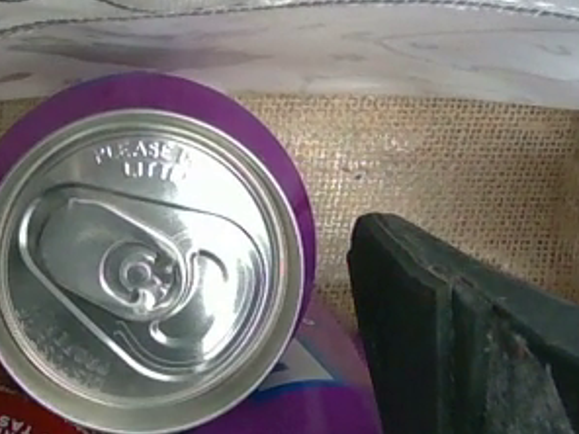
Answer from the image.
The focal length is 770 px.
Quick one: the spot at pixel x=527, y=417 or the purple can at x=141, y=276, which is farther out from the camera?
A. the spot at pixel x=527, y=417
B. the purple can at x=141, y=276
-> B.
How far away from the viewer does the spot at pixel x=157, y=79 sit?
A. 8.6 cm
B. 12.5 cm
-> B.
Depth of the spot at pixel x=100, y=202 from the viewer?
A. 12.1 cm
B. 20.6 cm
C. 7.1 cm
-> A.
